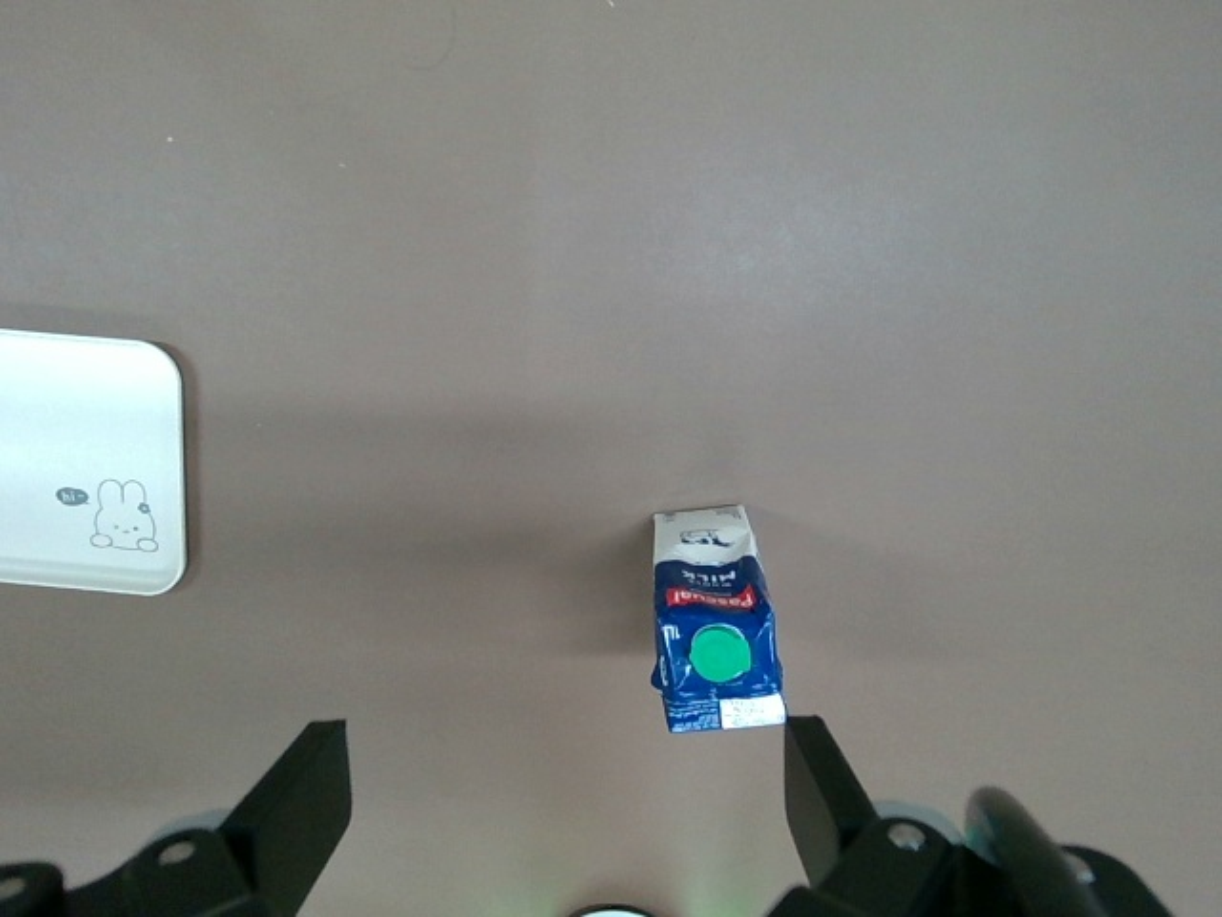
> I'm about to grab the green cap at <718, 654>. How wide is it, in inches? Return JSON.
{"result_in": 1.3}
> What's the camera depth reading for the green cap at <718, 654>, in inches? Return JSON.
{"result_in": 16.7}
